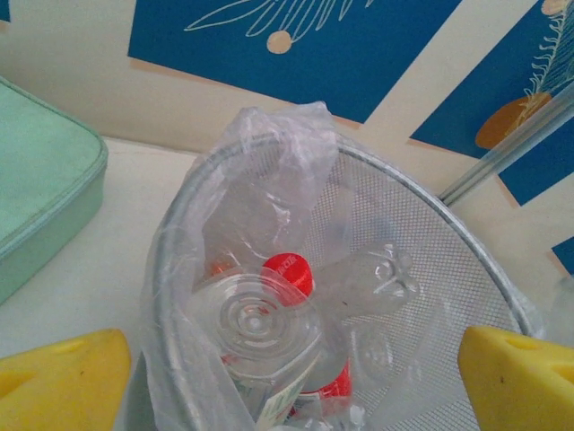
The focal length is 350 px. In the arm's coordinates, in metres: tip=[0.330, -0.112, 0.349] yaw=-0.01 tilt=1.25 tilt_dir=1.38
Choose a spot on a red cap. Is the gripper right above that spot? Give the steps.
Red cap: pixel (290, 272)
Spot straight below the gripper: (219, 404)
Error right in the image ≈ 0.035 m
Error up in the image ≈ 0.076 m
Image right, in the arm's axes = (cos(yaw), sin(yaw)) = (cos(-0.01), sin(-0.01)) = (1.000, -0.010)
Image up, in the arm's axes = (-sin(yaw), cos(yaw)) = (0.010, 1.000)
Move = error right × image right + error up × image up = 0.035 × (1.000, -0.010) + 0.076 × (0.010, 1.000) = (0.036, 0.076) m
Target = tip + move = (0.330, -0.112) + (0.036, 0.076) = (0.366, -0.036) m
Distance to move = √(0.036² + 0.076²) = 0.084 m
Lined up (within 0.02 m)? 0.084 ≥ 0.02, so no
